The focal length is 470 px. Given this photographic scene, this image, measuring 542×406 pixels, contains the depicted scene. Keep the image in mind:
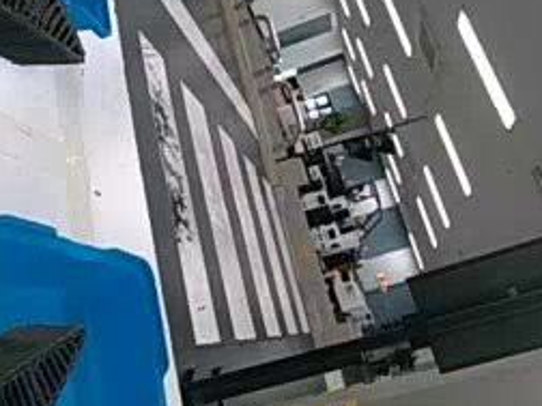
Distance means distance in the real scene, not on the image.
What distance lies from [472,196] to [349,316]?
3811 millimetres

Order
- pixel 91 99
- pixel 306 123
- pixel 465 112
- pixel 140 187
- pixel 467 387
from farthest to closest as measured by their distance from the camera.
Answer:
pixel 306 123
pixel 465 112
pixel 467 387
pixel 140 187
pixel 91 99

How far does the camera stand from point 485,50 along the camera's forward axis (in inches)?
169.31

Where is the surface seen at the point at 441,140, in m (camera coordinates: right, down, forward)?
(2.356, -0.867, 6.517)

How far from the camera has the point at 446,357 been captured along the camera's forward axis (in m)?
1.618

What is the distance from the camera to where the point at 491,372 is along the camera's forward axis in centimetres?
223.2

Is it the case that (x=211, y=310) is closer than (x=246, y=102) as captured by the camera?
Yes

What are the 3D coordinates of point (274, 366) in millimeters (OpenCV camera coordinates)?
(9, 578, 1666)

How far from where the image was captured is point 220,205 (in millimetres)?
4012

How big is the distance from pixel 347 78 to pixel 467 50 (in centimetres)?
330.9

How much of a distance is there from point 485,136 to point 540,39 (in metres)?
1.752

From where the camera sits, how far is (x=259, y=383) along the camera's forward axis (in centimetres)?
167.8

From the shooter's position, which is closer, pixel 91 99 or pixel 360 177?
pixel 91 99

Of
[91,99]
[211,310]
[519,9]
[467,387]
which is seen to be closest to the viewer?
[91,99]

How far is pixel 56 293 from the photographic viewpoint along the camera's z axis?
458mm

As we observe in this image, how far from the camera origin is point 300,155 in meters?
7.504

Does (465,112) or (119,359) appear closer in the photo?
(119,359)

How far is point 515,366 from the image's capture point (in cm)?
222.9

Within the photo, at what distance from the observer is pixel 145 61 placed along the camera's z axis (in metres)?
3.257

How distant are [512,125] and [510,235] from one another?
1497 millimetres

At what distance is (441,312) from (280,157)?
6034 millimetres

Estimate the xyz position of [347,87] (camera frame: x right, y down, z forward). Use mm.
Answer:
(1277, -1963, 7874)

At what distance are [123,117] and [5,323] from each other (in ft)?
1.423
